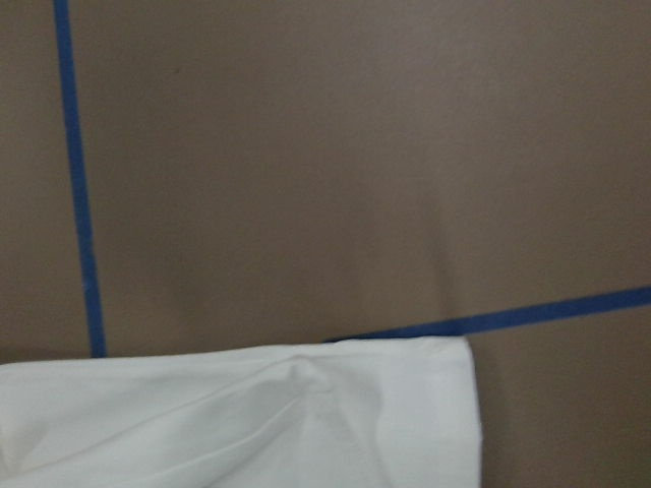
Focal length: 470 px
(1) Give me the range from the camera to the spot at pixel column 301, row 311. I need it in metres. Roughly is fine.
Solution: about 0.27m
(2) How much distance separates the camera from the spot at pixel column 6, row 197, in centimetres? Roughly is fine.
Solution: about 30cm
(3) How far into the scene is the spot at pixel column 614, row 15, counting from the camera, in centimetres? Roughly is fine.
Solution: about 28cm
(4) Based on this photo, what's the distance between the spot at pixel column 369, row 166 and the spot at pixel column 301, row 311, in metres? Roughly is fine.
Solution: about 0.10m
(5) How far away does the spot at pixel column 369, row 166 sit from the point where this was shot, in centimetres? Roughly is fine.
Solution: about 28cm
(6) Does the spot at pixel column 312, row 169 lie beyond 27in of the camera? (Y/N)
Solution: N
